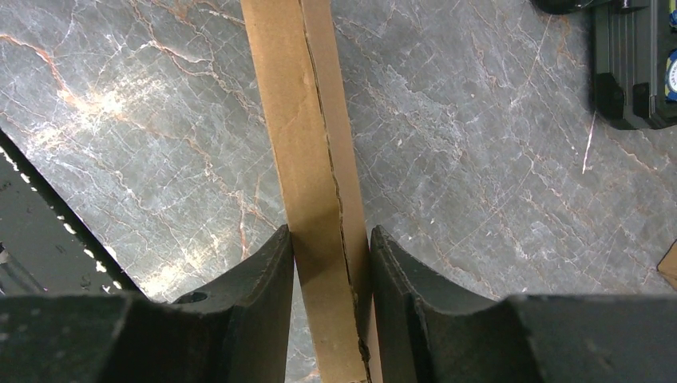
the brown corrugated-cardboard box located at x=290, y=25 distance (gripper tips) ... 8 cm
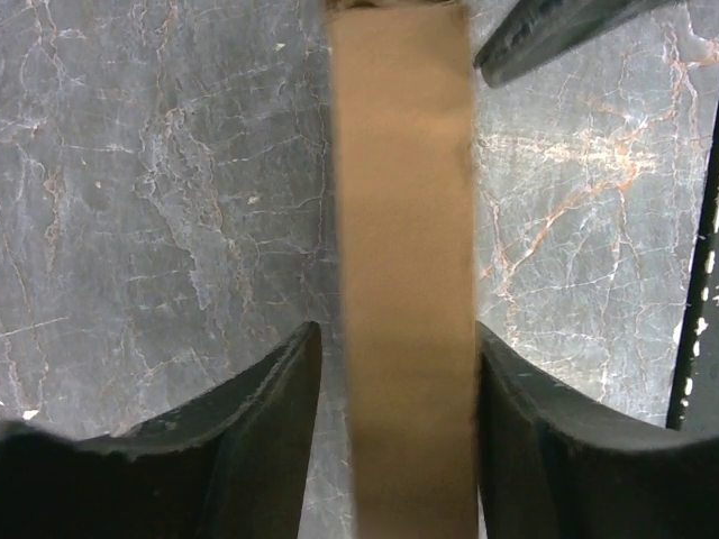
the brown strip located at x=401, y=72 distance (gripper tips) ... 8 cm
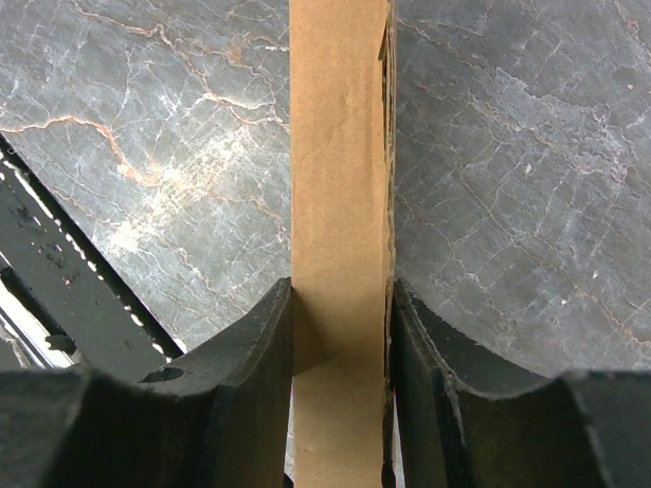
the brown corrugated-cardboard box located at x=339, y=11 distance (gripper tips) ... 8 cm
